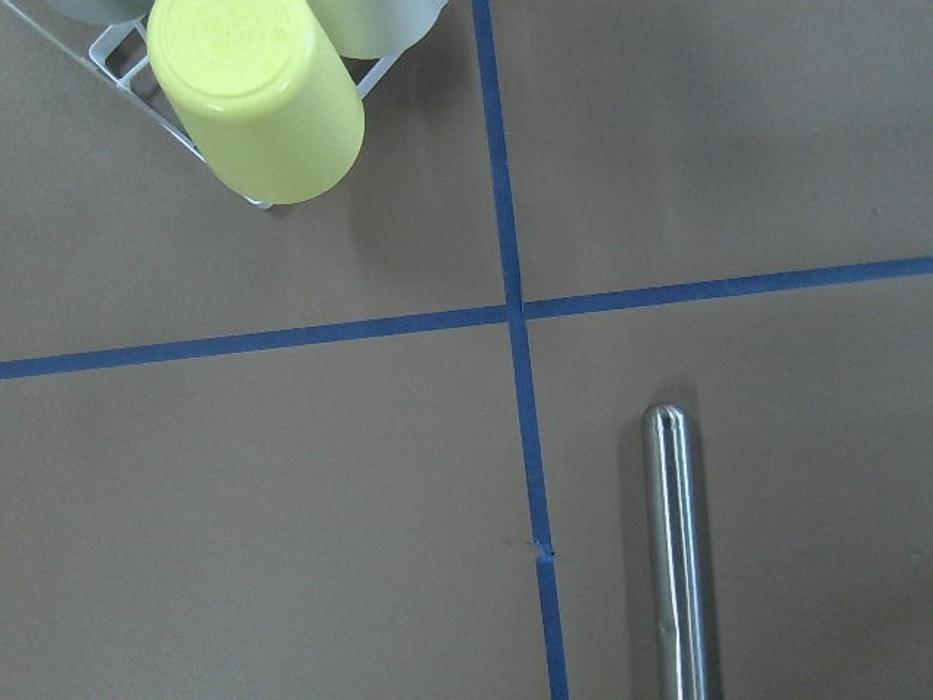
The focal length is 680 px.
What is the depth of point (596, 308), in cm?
37.9
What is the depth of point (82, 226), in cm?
38.7
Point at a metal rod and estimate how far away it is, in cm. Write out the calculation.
Pixel: (672, 499)
Edge pixels: (653, 554), (696, 550)
Size in the image = √((696 − 653)² + (554 − 550)²) = 43 px
Real size ≈ 2.3 cm
Depth = focal length × real size / size in the image = 680 × 2.3 / 43 = 36.4 cm
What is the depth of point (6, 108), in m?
0.389
